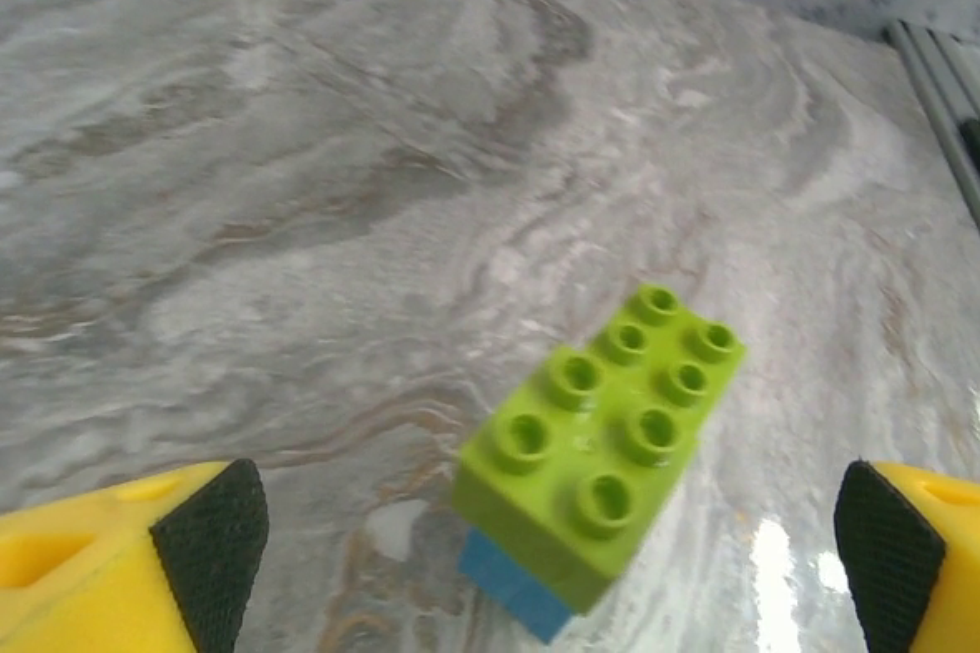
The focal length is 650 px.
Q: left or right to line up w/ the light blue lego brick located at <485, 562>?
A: left
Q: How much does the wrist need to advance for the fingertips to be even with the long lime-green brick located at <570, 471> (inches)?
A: 0.5
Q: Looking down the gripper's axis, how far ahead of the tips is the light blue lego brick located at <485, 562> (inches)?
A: 1.8
